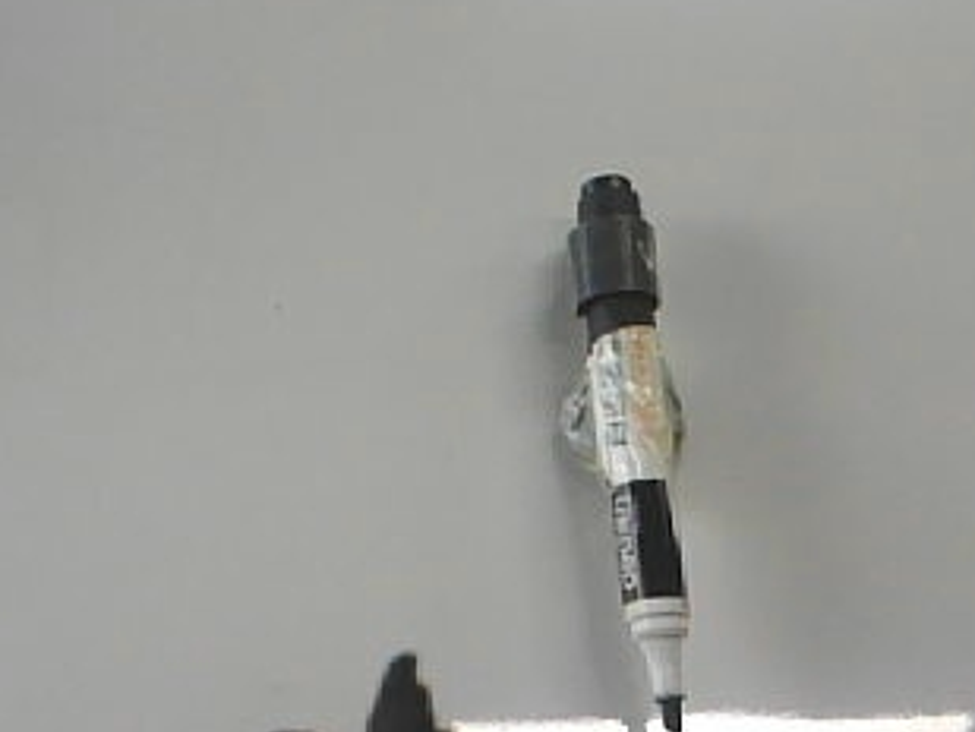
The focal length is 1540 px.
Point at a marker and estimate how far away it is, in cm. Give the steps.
Pixel: (613, 238)
Opposite edges: (600, 178), (675, 729)
Size in the image = sqrt((675 - 600)^2 + (729 - 178)^2) = 556 px
Physical size: about 13.2 cm
Distance from the camera = focal length * physical size / size in the image = 1540 * 13.2 / 556 = 36.6 cm
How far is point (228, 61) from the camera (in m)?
0.416
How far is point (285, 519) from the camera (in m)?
0.384
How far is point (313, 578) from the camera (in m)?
0.380
